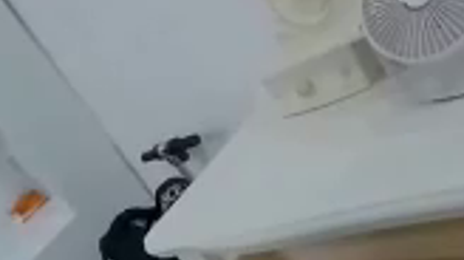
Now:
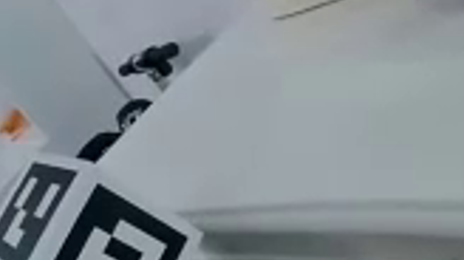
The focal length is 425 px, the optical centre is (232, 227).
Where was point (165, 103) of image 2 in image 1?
[209, 176]
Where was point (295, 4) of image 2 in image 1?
[301, 106]
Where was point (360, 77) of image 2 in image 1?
[361, 149]
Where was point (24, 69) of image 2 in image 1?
[55, 154]
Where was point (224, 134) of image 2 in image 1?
[275, 188]
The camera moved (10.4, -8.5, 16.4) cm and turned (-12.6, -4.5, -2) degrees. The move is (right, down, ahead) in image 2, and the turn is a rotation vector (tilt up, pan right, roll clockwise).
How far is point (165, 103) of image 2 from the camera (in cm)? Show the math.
Same point in image 1: (209, 176)
Lens distortion: small
Without the rotation = (209, 176) rotated by (12.6, 4.5, 2) degrees = (246, 77)
Shift in x = 246 - 165 = 81 px
Pixels from centre = 246 - 232 = 14 px
Depth = (focal length * move right - pixels from centre * move ahead) / shift = (425 * 10.4 - 14 * 16.4) / 81 = (4420 - 229.6) / 81 = 4190.4 / 81 = 51.7 cm
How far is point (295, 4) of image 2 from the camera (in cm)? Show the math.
Same point in image 1: (301, 106)
Lens distortion: too large to triangulate
Depth ~ 43.2 cm
